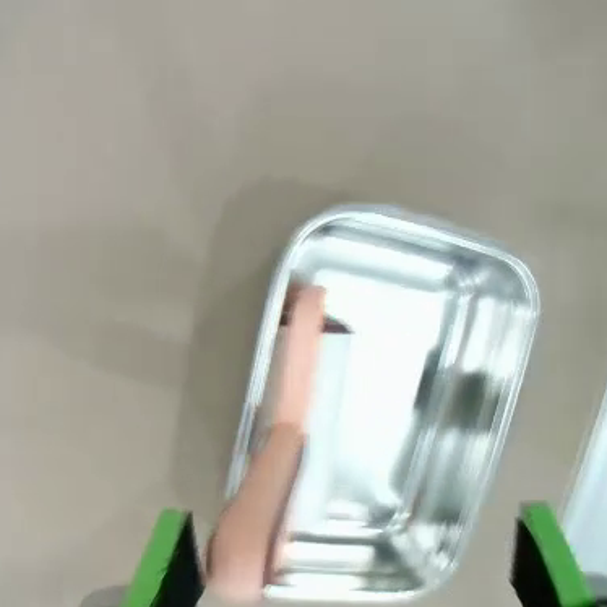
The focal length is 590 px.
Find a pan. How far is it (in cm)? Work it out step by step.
Pixel: (473, 430)
Edges: (245, 381), (502, 448)
Size in pixels = sqrt((502 - 245)^2 + (448 - 381)^2) = 266 px
Physical size ≈ 12.9 cm
Distance = focal length * physical size / size in pixels = 590 * 12.9 / 266 = 28.6 cm
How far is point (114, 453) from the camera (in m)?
0.293
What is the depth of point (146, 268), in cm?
27.6
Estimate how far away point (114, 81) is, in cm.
24.8
